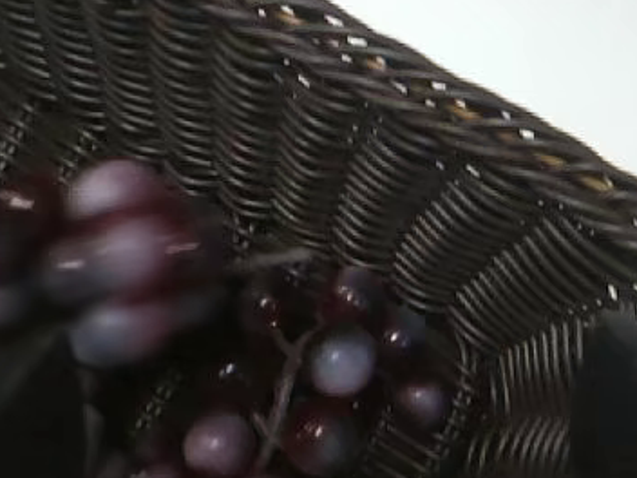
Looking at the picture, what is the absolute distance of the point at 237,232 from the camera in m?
0.288

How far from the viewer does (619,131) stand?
0.290 meters

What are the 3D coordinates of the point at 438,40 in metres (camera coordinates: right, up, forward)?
(0.042, 0.068, 0.304)

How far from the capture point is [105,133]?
0.963 ft

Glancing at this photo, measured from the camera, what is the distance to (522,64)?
300 millimetres

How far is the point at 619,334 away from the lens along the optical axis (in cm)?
11.1

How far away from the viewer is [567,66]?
0.981 feet

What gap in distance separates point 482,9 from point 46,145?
155 mm

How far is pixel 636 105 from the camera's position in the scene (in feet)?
0.967

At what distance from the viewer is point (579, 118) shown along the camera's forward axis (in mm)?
294

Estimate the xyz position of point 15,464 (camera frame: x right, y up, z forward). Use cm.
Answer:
(-3.3, -2.5, 10.0)

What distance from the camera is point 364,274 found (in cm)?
27.3

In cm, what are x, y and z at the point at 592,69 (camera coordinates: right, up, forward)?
(9.3, 5.8, 29.8)

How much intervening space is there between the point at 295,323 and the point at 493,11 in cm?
12.9
